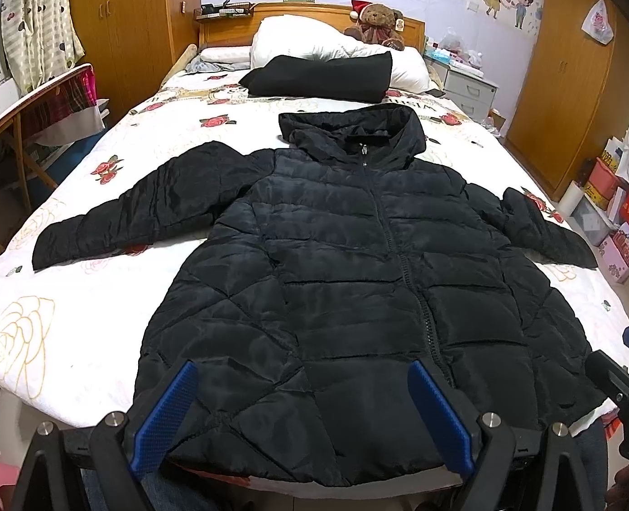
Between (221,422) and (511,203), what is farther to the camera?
(511,203)

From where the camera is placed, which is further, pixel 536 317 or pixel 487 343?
pixel 536 317

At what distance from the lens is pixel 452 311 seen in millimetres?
244

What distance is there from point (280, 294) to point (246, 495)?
0.547 metres

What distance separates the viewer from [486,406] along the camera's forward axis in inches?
6.46

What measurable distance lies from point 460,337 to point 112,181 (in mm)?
712

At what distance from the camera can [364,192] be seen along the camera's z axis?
0.437m

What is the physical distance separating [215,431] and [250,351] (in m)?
0.073

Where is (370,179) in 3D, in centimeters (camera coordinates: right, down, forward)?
(9.8, -13.4, 46.8)

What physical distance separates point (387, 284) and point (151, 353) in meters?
0.227

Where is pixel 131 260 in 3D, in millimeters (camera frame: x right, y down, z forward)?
(-266, 2, 342)

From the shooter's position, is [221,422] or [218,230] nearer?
[221,422]

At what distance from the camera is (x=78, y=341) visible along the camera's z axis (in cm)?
21.5

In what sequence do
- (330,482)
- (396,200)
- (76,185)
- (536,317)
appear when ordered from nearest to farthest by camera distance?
(330,482)
(536,317)
(396,200)
(76,185)

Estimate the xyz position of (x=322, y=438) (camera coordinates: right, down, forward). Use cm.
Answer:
(0.6, 12.0, 15.5)

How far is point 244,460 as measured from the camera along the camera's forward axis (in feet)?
0.423

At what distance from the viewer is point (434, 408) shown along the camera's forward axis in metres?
0.079

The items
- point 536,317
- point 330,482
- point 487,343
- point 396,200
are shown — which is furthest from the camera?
point 396,200

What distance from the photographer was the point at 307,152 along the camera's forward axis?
1.688 feet

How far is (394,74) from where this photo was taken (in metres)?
1.076

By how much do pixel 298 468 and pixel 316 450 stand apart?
0.018m

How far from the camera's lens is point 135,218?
0.357 m

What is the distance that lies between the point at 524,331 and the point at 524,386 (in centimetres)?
7.8
